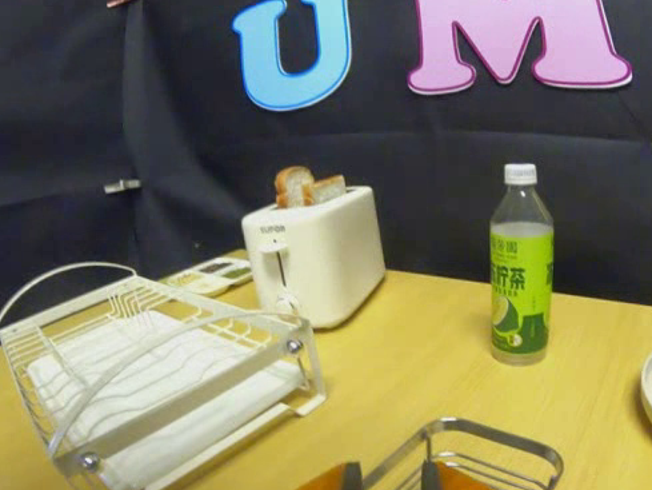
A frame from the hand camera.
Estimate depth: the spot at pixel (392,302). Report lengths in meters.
Roughly 0.575 m.
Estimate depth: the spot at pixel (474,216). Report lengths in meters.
Roughly 0.644 m.
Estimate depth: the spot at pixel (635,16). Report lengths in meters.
Roughly 0.407 m.
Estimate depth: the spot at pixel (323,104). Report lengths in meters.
Roughly 0.753 m.
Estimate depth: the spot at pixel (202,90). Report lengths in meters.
Roughly 0.936 m.
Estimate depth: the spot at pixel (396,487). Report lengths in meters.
Roughly 0.245 m.
